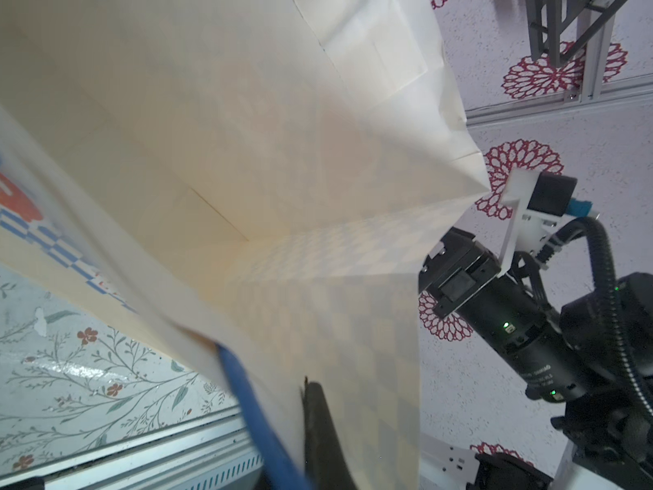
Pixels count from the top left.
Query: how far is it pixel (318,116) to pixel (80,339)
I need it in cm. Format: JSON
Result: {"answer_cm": 36.4}
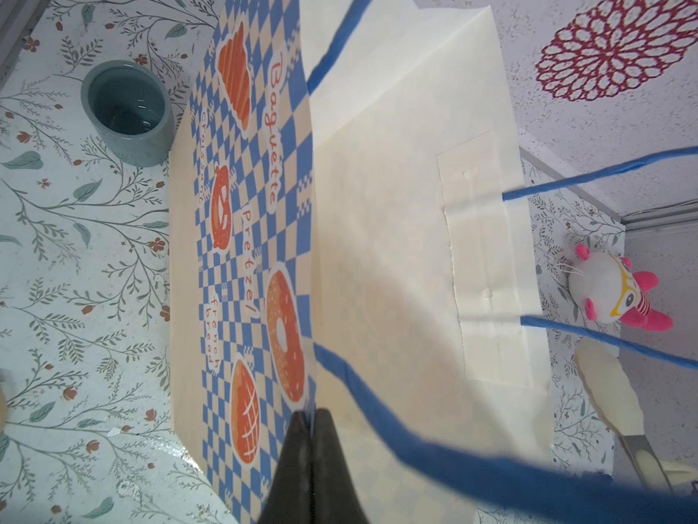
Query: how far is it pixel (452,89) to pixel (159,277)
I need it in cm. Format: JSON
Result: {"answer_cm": 34.2}
